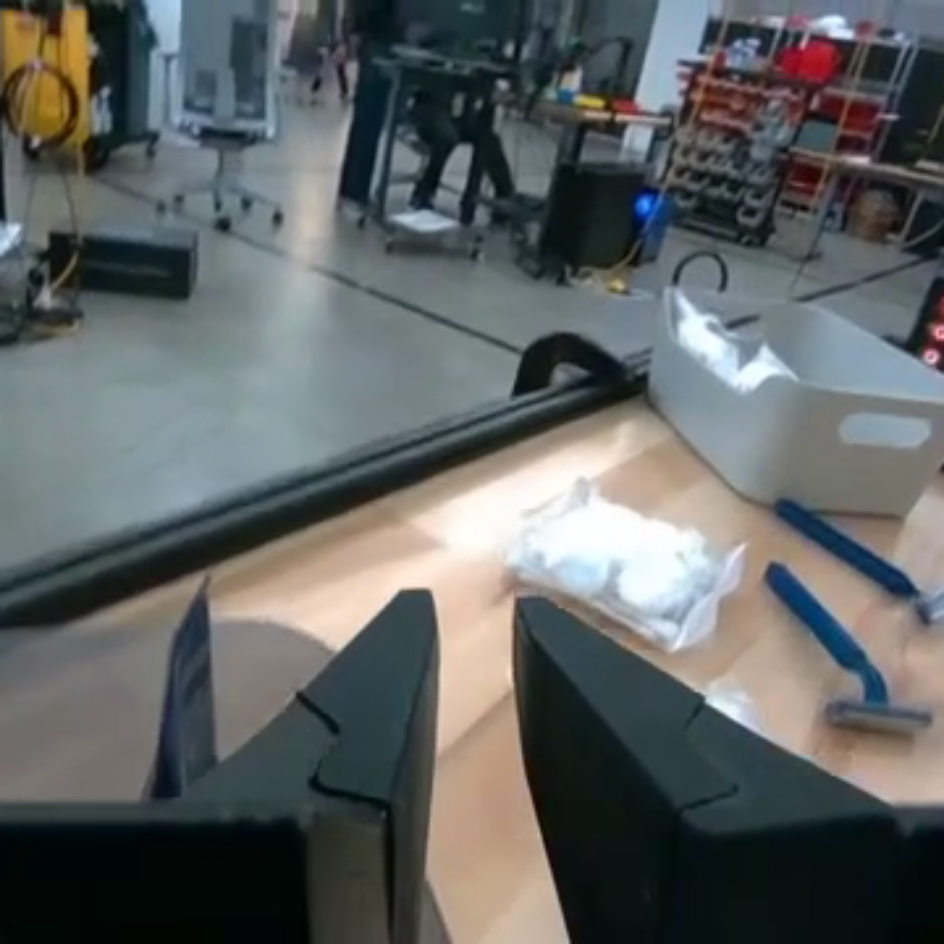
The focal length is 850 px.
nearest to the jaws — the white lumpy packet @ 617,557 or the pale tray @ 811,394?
The white lumpy packet
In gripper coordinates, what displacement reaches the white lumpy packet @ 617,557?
0.088 m right; 0.109 m down; 0.254 m forward
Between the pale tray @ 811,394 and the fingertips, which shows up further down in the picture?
The fingertips
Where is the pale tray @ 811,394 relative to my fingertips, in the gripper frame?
0.218 m right; 0.060 m down; 0.361 m forward
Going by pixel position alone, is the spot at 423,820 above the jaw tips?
No
